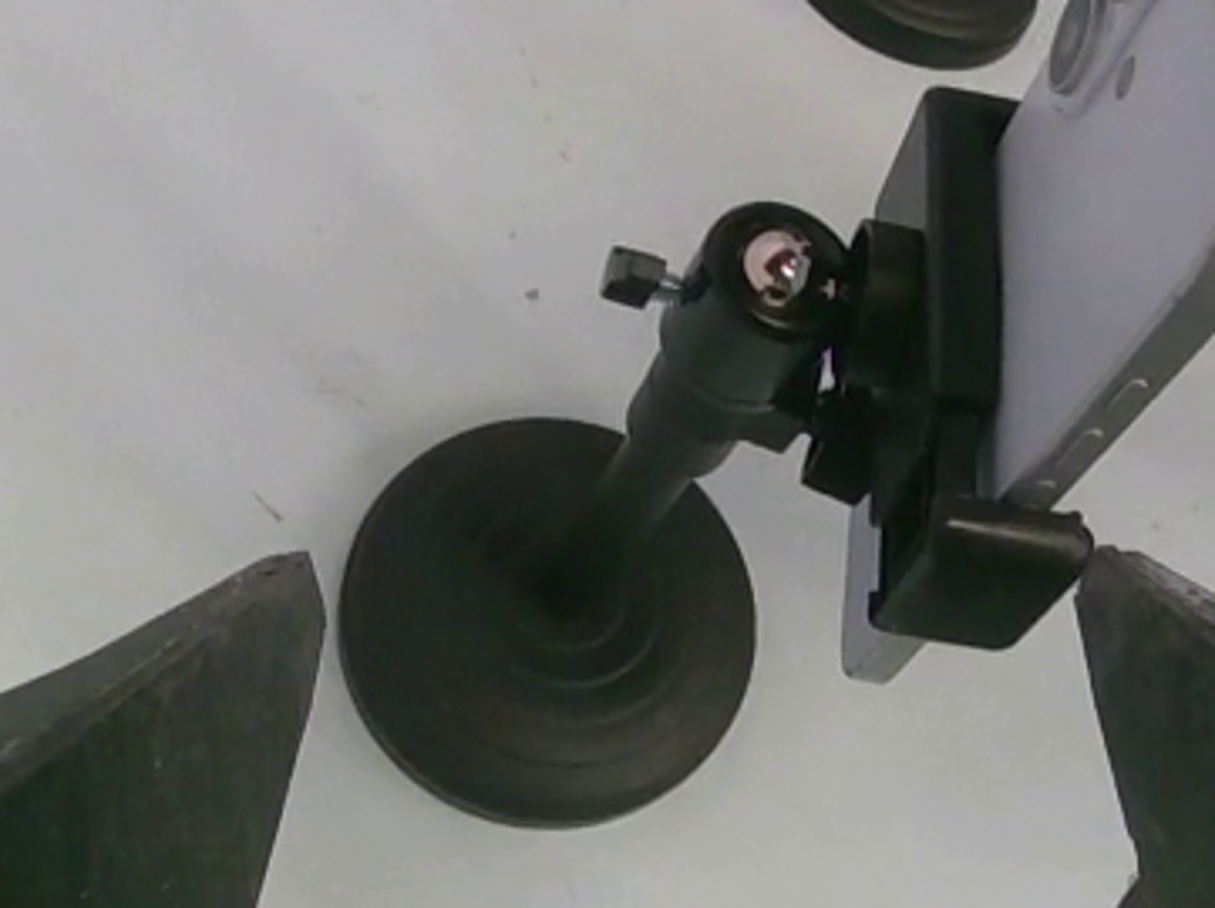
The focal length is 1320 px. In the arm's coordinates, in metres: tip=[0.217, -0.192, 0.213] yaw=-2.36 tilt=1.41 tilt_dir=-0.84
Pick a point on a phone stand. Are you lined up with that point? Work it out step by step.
Phone stand: pixel (546, 590)
Going straight down, the gripper lands at: (458, 876)
Offset right in the image ≈ 0.015 m
Offset up in the image ≈ 0.072 m
Image right, in the arm's axes = (cos(yaw), sin(yaw)) = (cos(-2.36), sin(-2.36)) = (-0.710, -0.704)
Image up, in the arm's axes = (-sin(yaw), cos(yaw)) = (0.704, -0.710)
Move = offset right × image right + offset up × image up = 0.015 × (-0.710, -0.704) + 0.072 × (0.704, -0.710) = (0.040, -0.062) m
Target = tip + move = (0.217, -0.192) + (0.040, -0.062) = (0.257, -0.254) m
Length of the move = √(0.040² + (-0.062)²) = 0.074 m
Lined up (within 0.02 m)? 0.074 ≥ 0.02, so no
